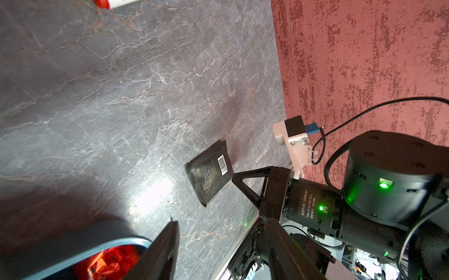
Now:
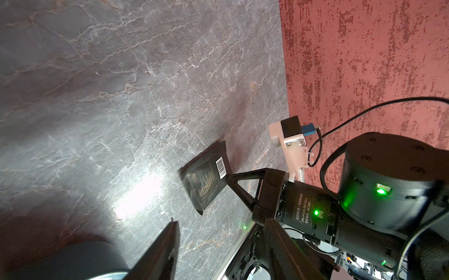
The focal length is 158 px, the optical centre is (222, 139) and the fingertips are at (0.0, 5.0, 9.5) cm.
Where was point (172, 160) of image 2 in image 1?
[180, 155]
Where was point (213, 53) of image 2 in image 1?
[215, 64]
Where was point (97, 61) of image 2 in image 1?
[121, 72]
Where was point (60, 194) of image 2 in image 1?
[91, 179]
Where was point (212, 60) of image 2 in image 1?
[214, 69]
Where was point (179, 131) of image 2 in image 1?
[185, 131]
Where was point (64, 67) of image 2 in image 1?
[97, 77]
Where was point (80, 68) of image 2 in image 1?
[109, 78]
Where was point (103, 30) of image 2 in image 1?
[126, 48]
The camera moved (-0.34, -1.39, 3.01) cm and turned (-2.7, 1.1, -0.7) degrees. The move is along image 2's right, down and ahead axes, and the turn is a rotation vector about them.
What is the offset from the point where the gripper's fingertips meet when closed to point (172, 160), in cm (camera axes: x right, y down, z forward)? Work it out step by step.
Same point in image 1: (180, 155)
Lens distortion: small, but non-square pixels can throw off triangulation
Depth ≈ 20.4 cm
Right of the camera = (x − centre x) × depth / focal length = (172 − 222) × 20.4 / 158 = -6.5 cm
Down from the camera = (y − centre y) × depth / focal length = (160 − 139) × 20.4 / 158 = 2.7 cm
From the fingertips = (right, down, depth) − fingertips = (-6.5, 2.7, 20.4) − (0.0, 5.0, 9.5) = (-6.5, -2.3, 10.9) cm
Is that point where the fingertips would close? no
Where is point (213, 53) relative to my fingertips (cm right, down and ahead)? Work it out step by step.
Same point in image 1: (215, 64)
Lens distortion: small
With the camera's turn undone = (215, 64) rotated by (2.7, -1.1, 0.7) degrees = (213, 54)
Parallax in y = 54 − 53 = 1 px, too small to triangulate
Depth ≈ 23.0 cm
Right of the camera ≈ -1.3 cm
Down from the camera ≈ -11.7 cm
From the fingertips = (right, down, depth) − fingertips = (-1.3, -11.7, 23.0) − (0.0, 5.0, 9.5) = (-1.3, -16.7, 13.5) cm
Is that point where the fingertips would close? no
